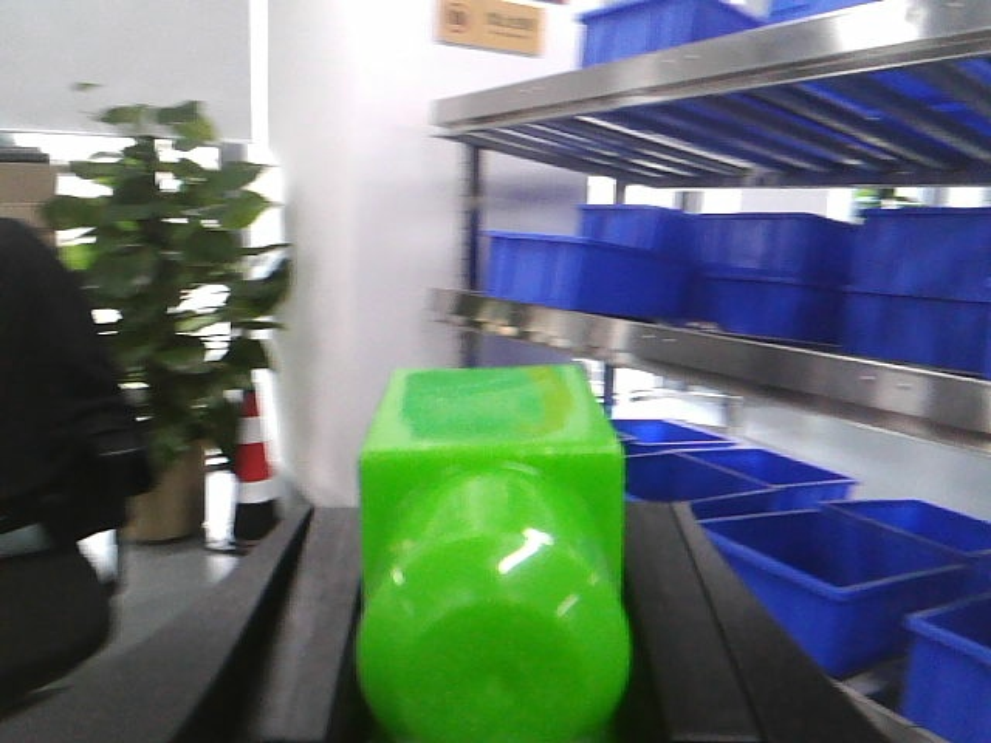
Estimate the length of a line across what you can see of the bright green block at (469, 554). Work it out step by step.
Physical span ≈ 3.0 cm
Opposite edges: (363, 554), (623, 554)
Span in the image = 623 - 363 = 260 px
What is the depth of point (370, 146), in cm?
271.3
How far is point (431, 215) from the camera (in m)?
2.725
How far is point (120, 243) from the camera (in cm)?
281.5
